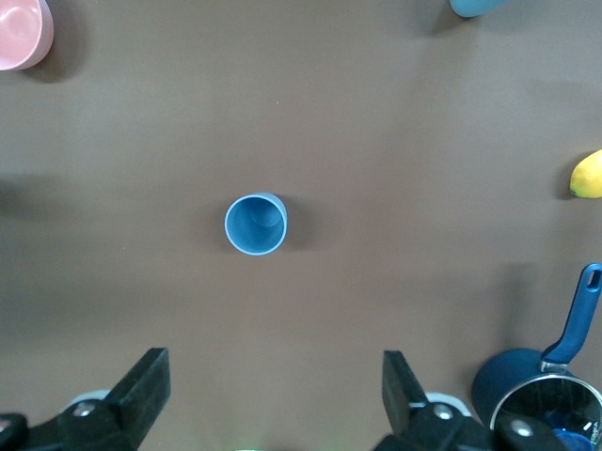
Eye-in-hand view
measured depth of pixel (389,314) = 59 cm.
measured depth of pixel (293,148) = 54 cm.
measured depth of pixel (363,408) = 63 cm.
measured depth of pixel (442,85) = 52 cm.
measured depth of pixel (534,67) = 51 cm.
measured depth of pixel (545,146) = 53 cm.
